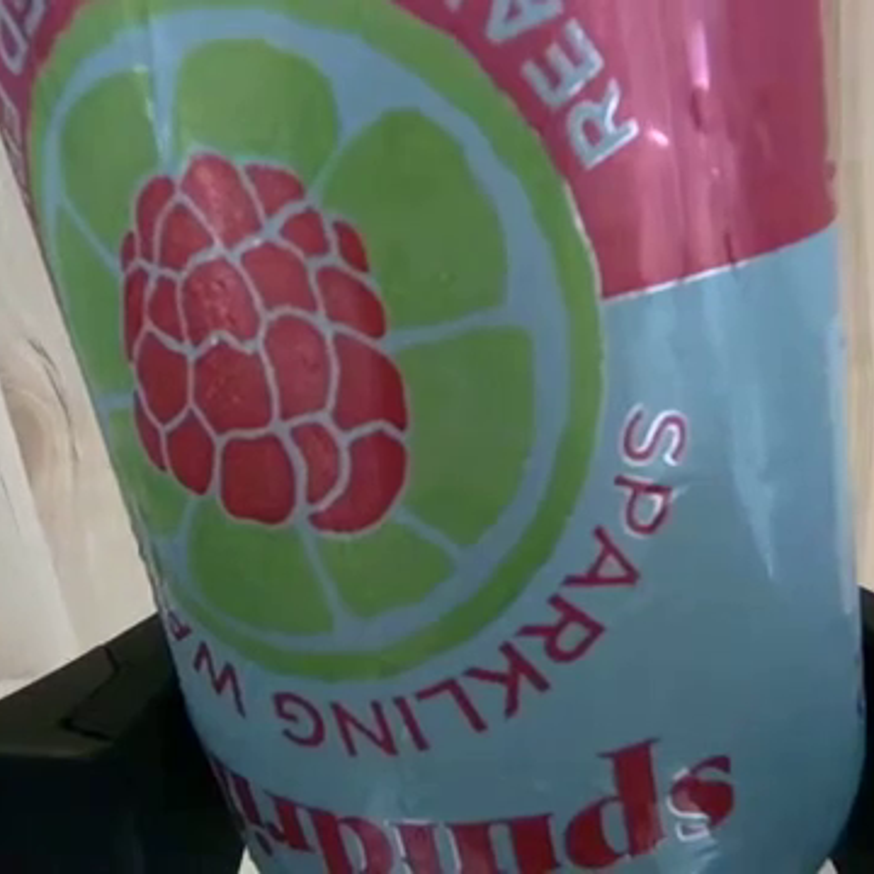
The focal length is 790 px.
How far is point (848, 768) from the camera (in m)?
0.068
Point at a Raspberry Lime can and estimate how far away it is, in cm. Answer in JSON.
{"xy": [435, 222], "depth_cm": 4.9}
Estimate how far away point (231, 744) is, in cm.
6.7
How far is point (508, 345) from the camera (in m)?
0.051
